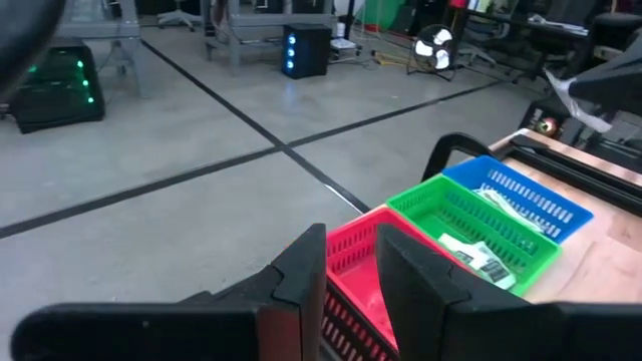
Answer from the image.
[request] how much further forward from fingertips to the blue bin at column 507, row 201
[reply] 13 inches
[request] sideways move needed to align with the blue bin at column 507, row 201?
[reply] 10 inches right
